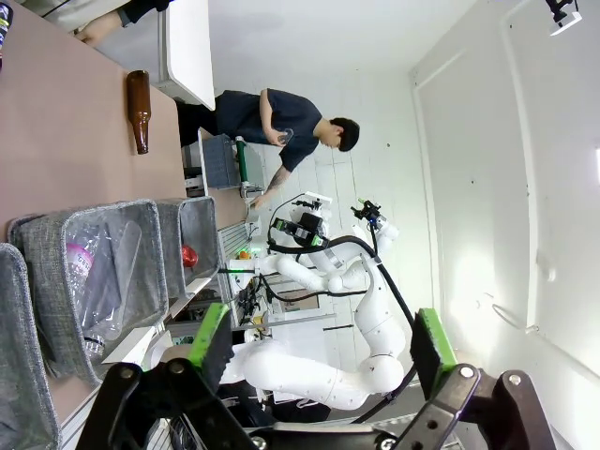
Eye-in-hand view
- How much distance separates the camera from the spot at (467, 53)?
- 2.20 meters
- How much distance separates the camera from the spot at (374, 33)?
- 2.46 meters
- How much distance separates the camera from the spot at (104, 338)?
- 0.47 meters
